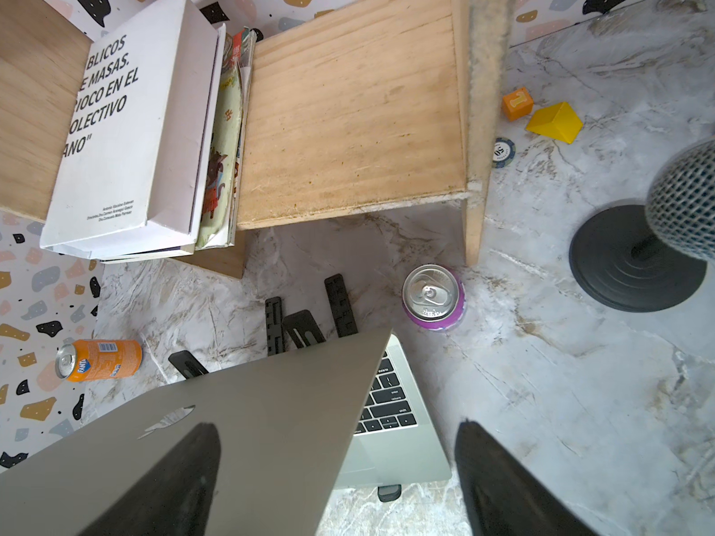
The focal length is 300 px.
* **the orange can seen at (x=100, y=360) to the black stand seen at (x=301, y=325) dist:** 45 centimeters.
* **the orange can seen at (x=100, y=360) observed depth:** 49 centimeters.
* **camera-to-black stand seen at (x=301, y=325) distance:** 29 centimeters.
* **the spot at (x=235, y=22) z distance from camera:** 41 centimeters.
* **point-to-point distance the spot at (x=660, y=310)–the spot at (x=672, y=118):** 21 centimeters.
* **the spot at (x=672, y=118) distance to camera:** 37 centimeters.
